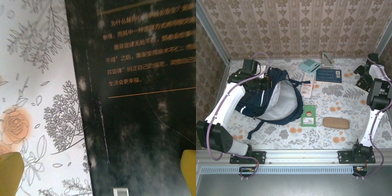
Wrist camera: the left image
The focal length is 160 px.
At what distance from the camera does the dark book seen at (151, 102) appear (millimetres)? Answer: 98 millimetres
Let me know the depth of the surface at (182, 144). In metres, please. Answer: 0.097 metres
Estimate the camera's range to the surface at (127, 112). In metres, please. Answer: 0.102 metres
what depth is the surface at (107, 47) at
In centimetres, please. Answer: 10.1 centimetres
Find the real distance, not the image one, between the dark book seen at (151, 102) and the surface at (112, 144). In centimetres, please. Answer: 3.8 centimetres
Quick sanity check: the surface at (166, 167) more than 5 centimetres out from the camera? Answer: Yes
